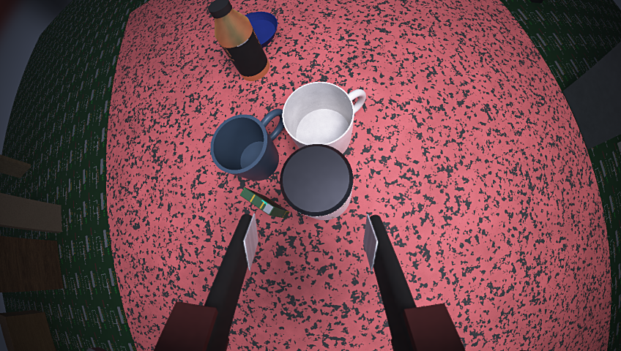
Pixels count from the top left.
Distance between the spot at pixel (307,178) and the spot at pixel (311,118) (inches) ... 6.0
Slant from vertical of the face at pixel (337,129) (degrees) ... 90
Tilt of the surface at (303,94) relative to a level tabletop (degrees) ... 89
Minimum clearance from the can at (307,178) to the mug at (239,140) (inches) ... 1.5
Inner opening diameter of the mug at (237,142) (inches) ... 2.7
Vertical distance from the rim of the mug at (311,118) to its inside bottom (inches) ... 2.8
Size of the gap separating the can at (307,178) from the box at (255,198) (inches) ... 0.7
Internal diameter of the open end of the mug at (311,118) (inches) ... 3.3
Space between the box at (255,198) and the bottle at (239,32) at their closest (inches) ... 7.9
